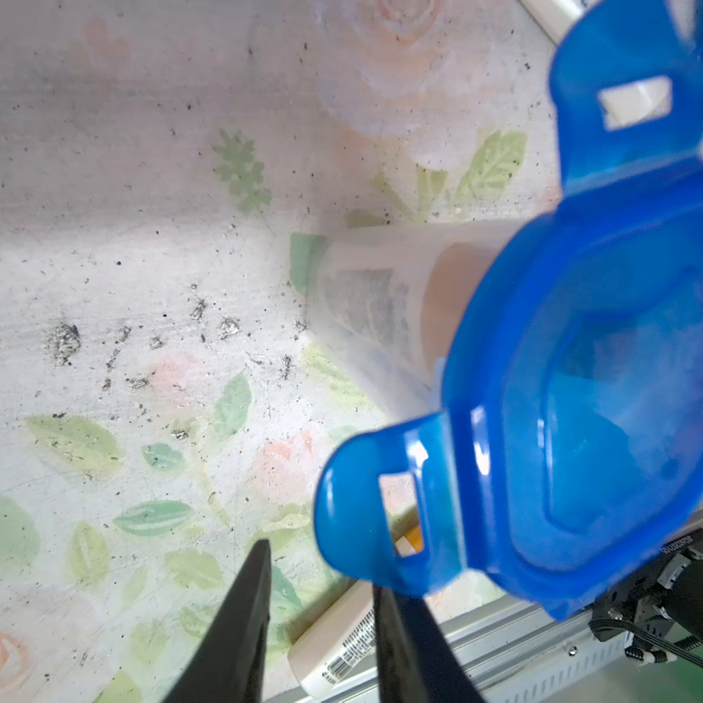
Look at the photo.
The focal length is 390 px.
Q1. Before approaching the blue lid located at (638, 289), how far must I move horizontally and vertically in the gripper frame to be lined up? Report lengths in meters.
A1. right: 0.059 meters, up: 0.062 meters

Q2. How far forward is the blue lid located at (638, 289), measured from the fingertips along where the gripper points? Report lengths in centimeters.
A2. 0.9 centimeters

